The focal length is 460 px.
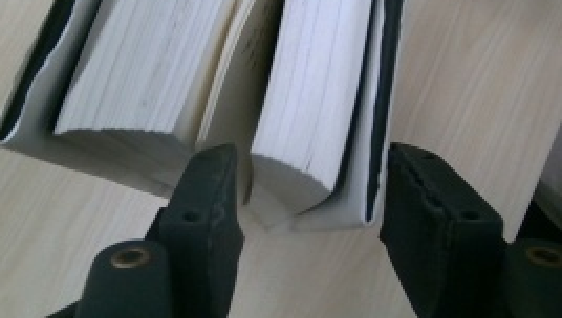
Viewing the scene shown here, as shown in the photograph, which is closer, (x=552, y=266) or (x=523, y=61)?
(x=552, y=266)

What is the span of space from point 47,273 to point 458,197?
0.858ft

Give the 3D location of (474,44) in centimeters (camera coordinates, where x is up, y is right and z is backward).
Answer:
(7.4, 12.6, -29.7)

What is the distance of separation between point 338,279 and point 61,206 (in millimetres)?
174

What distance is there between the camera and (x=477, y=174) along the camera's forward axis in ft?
0.923

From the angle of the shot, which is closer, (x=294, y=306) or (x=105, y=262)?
(x=105, y=262)

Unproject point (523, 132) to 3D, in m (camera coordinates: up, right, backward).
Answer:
(0.016, 0.151, -0.286)

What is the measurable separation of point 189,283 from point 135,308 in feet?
0.051

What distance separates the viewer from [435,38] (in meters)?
0.298

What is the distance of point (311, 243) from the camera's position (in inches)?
10.77

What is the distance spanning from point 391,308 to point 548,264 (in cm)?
21.1

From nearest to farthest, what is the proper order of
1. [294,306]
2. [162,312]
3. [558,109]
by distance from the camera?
[162,312] < [294,306] < [558,109]

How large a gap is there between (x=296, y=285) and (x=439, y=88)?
15.2 cm

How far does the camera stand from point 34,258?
27.0 cm

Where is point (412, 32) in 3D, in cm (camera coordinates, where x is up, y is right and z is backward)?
(8.3, 8.6, -29.9)

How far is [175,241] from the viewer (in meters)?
0.073

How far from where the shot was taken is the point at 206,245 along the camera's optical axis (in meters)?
0.073

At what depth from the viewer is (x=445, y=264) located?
76 mm

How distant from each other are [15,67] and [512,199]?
326 millimetres

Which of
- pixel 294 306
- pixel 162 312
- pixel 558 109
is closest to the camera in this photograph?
pixel 162 312

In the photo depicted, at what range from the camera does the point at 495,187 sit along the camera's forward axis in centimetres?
28.0

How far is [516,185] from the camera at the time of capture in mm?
280

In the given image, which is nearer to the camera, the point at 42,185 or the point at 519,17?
the point at 42,185
